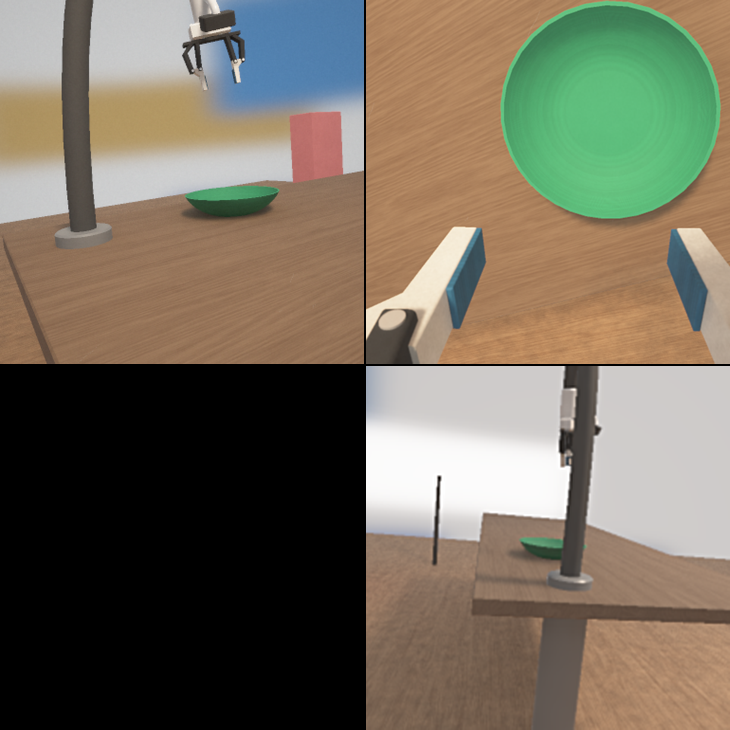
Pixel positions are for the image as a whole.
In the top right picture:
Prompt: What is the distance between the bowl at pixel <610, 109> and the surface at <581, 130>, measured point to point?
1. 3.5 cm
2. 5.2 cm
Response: 1

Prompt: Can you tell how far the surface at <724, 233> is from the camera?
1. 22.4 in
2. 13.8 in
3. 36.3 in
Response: 2

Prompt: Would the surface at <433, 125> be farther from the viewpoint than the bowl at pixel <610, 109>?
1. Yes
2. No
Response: 1

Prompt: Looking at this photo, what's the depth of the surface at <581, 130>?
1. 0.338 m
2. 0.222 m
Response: 1

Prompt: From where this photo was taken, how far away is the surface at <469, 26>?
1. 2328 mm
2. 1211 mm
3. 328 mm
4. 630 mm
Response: 3

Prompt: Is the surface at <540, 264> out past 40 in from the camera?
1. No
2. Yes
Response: 1

